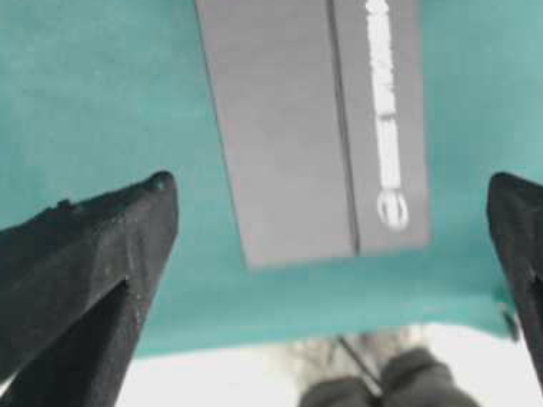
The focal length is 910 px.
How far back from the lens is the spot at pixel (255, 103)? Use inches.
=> 8.5 inches
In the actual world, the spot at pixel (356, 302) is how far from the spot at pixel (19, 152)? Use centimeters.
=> 14.1 centimeters
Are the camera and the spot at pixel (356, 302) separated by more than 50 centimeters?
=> no
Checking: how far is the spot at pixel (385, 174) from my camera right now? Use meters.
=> 0.229 meters
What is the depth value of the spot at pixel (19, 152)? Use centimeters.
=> 31.9 centimeters
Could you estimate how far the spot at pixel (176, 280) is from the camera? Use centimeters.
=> 35.6 centimeters
